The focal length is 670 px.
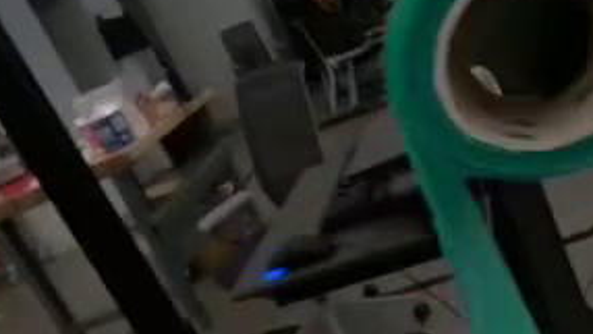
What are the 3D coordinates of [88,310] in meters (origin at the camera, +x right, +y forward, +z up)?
(-0.976, 3.331, -0.689)

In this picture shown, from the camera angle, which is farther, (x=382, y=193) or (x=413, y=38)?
(x=382, y=193)

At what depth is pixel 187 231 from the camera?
285.3 cm

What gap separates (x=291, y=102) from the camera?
2401 millimetres

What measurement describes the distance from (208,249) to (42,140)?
234.1 centimetres

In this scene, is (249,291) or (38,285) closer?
(249,291)

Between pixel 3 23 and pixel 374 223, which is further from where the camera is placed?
pixel 374 223

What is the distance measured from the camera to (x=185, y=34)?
15.674 feet

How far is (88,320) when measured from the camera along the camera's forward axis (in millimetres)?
3201

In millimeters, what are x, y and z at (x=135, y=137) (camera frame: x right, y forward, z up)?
(-608, 2777, 103)

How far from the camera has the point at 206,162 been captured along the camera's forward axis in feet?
10.62

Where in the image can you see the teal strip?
[479, 274]

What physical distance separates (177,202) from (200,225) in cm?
19.8

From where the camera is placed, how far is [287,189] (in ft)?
7.77

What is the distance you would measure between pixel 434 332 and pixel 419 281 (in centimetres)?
39.9

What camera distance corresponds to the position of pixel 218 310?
3.15 meters

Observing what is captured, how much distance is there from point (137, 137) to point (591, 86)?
2751 mm

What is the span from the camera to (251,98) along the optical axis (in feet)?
8.33
